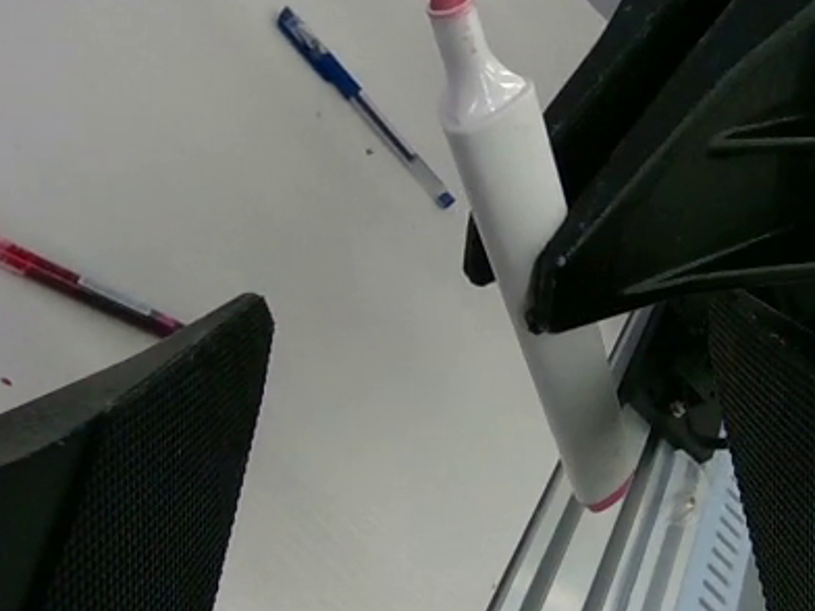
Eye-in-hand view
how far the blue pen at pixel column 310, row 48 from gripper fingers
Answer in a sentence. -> Measured from the fingertips, the blue pen at pixel column 310, row 48 is 35 centimeters away.
